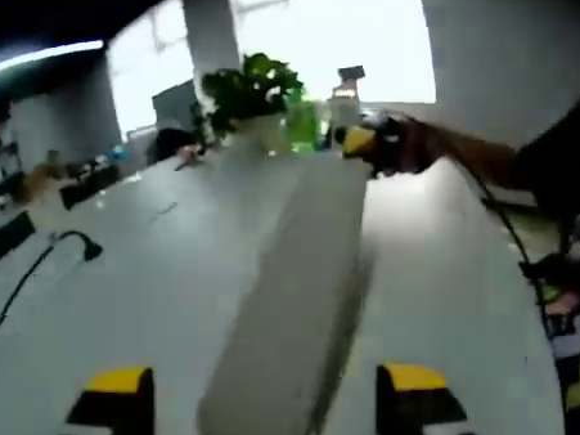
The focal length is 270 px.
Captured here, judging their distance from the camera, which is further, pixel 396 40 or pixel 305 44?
pixel 305 44

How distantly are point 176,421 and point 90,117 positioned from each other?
195.89 inches

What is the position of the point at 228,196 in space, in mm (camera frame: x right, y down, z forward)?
(-118, -42, 506)

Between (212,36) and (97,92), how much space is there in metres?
2.452

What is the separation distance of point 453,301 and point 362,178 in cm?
13.2

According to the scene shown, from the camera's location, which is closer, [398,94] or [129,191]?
[129,191]

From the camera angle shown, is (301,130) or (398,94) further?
(398,94)

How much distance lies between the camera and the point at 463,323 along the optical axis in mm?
168

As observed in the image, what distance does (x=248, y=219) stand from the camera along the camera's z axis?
0.392 metres

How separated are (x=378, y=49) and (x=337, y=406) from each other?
243.9cm

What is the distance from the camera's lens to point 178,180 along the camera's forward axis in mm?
719

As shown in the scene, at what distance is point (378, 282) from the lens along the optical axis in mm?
231

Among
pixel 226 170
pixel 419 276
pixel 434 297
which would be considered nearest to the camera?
pixel 434 297

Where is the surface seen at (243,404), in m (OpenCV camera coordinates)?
(-0.020, 0.087, 0.102)

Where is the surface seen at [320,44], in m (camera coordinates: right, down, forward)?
(0.300, -1.535, 2.010)

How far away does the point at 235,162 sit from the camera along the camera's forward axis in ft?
2.602

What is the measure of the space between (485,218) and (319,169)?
27.3 centimetres

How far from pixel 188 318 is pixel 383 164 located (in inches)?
10.46

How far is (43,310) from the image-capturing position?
0.762 ft

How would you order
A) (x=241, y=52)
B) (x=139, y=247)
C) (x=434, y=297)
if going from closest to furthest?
(x=434, y=297) < (x=139, y=247) < (x=241, y=52)

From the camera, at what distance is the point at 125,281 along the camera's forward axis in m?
0.281

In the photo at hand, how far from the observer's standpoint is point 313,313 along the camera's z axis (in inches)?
5.37

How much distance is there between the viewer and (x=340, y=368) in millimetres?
156
